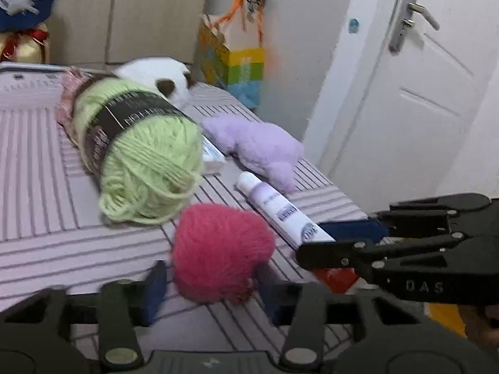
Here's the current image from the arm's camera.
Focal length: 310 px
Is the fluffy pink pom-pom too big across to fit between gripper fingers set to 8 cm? no
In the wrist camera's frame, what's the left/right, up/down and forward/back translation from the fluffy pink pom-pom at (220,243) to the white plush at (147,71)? 6.4 cm to the left; 14.2 cm up; 12.2 cm forward
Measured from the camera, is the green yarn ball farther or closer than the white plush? closer
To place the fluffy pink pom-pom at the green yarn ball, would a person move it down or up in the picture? up
